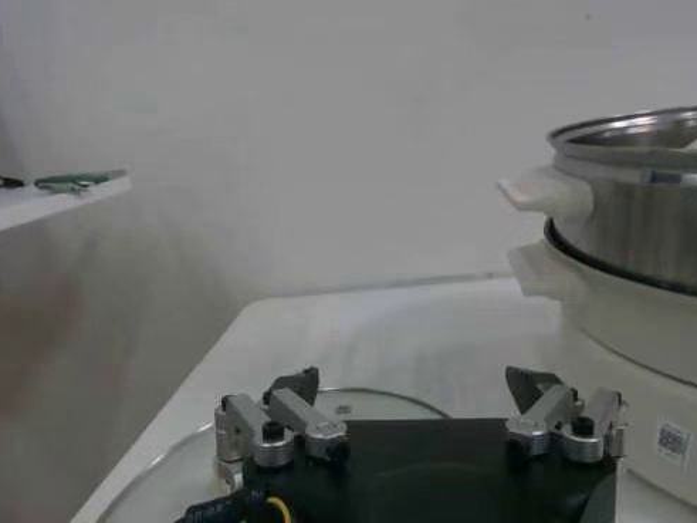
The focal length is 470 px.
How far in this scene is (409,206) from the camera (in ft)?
2.152

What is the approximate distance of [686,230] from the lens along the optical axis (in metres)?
0.219

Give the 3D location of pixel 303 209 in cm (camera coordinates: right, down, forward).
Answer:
(-6.3, -7.4, 68.1)

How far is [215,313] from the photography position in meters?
0.762

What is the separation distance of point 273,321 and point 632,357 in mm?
458

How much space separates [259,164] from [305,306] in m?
0.209

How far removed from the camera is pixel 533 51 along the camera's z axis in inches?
22.25

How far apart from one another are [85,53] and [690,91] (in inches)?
30.80

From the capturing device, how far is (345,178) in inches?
25.83

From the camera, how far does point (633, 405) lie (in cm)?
27.3

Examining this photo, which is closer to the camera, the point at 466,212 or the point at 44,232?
the point at 466,212

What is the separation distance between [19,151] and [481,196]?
0.665 metres

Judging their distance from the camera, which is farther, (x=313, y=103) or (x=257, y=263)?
(x=257, y=263)

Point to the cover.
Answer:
(202,456)

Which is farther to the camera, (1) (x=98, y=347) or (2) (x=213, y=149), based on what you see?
(1) (x=98, y=347)

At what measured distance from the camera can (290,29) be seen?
599mm

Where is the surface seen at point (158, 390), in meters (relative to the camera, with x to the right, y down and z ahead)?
(-0.327, 0.223, 0.832)

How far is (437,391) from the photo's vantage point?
42.8cm
